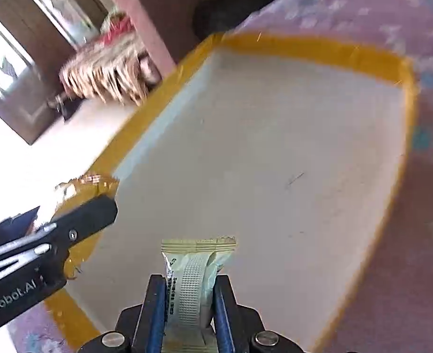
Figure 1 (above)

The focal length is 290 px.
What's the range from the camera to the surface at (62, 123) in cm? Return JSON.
{"estimate_cm": 253.1}

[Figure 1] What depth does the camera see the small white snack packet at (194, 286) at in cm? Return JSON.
{"estimate_cm": 10.3}

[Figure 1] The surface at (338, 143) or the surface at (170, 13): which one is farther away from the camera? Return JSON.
{"estimate": "surface at (170, 13)"}

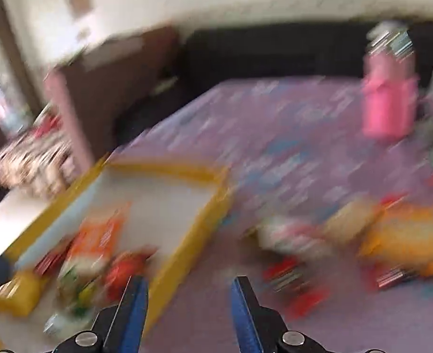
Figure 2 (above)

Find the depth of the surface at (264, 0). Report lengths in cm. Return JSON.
{"estimate_cm": 152.9}

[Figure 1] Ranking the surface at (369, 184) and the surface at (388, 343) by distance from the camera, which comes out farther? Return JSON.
{"estimate": "surface at (369, 184)"}

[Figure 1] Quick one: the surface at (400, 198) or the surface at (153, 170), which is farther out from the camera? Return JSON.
{"estimate": "surface at (153, 170)"}

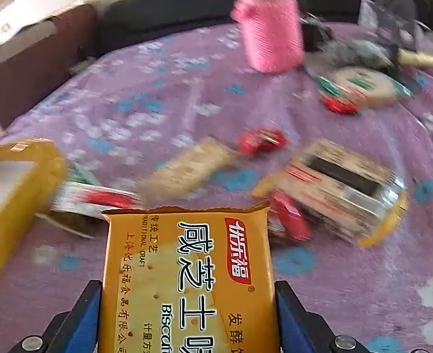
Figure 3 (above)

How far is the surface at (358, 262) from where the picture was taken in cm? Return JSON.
{"estimate_cm": 16.3}

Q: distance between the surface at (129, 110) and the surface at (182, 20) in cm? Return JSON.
{"estimate_cm": 126.0}

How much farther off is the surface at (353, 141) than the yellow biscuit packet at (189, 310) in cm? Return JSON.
{"estimate_cm": 15.6}

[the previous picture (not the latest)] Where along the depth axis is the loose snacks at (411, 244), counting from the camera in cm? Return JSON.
{"estimate_cm": 23.0}

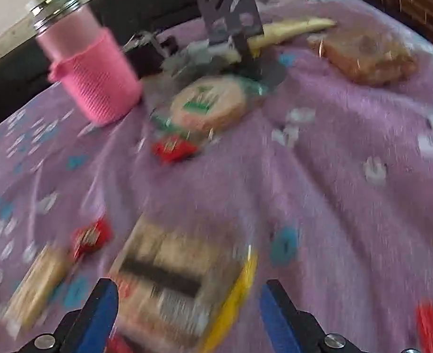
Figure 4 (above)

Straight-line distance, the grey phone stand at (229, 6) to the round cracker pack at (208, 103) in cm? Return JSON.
{"estimate_cm": 10.9}

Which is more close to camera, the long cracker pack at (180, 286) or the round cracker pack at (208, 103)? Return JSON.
{"estimate": "long cracker pack"}

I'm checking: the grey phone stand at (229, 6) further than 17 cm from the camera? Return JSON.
{"estimate": true}

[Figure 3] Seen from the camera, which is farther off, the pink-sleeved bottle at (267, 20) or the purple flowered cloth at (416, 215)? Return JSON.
{"estimate": "pink-sleeved bottle"}

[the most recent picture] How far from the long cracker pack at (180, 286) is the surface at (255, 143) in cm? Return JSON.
{"estimate_cm": 12.9}

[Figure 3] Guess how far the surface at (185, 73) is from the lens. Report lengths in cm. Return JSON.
{"estimate_cm": 45.6}

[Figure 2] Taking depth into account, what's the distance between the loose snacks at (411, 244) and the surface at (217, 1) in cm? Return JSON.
{"estimate_cm": 186.6}

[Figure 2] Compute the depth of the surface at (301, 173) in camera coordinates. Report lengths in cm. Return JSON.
{"estimate_cm": 40.1}

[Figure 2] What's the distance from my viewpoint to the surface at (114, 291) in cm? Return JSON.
{"estimate_cm": 25.1}

